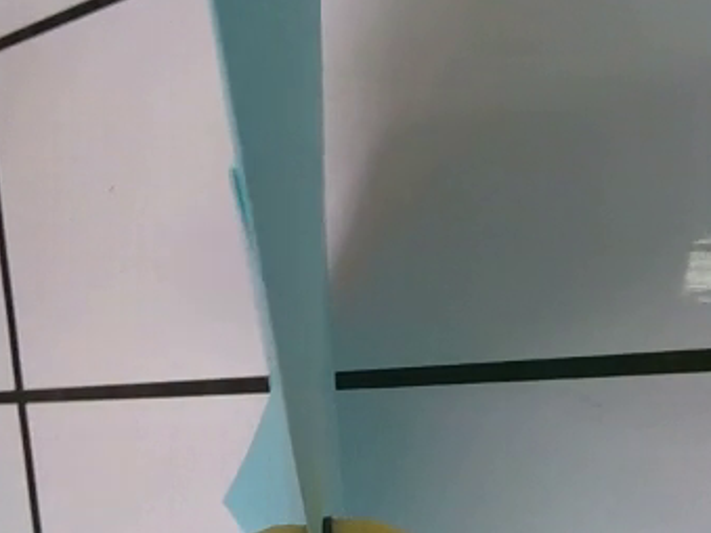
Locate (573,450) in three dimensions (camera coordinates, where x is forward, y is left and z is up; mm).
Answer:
(157, -40, -34)

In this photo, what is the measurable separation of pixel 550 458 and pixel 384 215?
0.189 ft

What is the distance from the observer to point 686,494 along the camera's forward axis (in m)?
0.15

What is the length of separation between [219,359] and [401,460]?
51 mm

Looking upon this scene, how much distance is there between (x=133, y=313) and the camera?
0.21 metres

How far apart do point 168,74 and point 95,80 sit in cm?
2.5

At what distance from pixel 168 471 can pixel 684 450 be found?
12.1 centimetres

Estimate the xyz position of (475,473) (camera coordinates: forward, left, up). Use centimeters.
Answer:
(16.6, -2.4, -4.1)

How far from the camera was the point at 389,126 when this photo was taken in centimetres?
17.1

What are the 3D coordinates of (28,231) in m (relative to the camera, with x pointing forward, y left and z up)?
(0.226, 0.092, 0.010)

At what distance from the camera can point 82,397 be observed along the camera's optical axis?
0.22 metres

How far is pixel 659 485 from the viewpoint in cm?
15.0

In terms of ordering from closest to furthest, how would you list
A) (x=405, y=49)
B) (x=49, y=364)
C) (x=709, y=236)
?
(x=709, y=236), (x=405, y=49), (x=49, y=364)

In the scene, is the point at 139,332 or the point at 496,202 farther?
the point at 139,332

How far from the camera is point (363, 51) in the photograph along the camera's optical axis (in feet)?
0.57

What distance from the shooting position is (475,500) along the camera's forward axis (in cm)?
16.6

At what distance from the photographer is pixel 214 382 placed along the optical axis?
7.76 inches

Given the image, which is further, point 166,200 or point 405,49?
point 166,200

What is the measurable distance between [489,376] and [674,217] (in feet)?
0.15

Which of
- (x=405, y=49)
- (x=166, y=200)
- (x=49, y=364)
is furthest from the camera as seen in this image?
(x=49, y=364)

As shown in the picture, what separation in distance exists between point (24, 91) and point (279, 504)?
132 mm

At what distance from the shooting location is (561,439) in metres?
0.16
